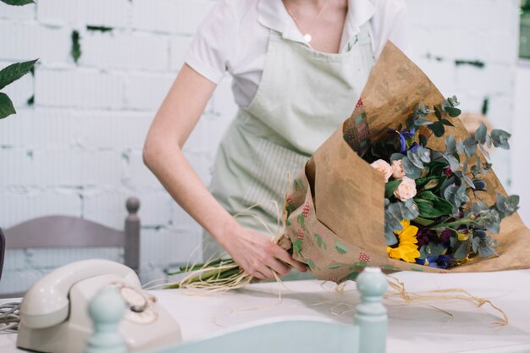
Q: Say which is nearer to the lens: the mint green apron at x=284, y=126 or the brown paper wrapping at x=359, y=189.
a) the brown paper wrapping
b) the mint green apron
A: a
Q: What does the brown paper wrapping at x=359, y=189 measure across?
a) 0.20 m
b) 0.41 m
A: b
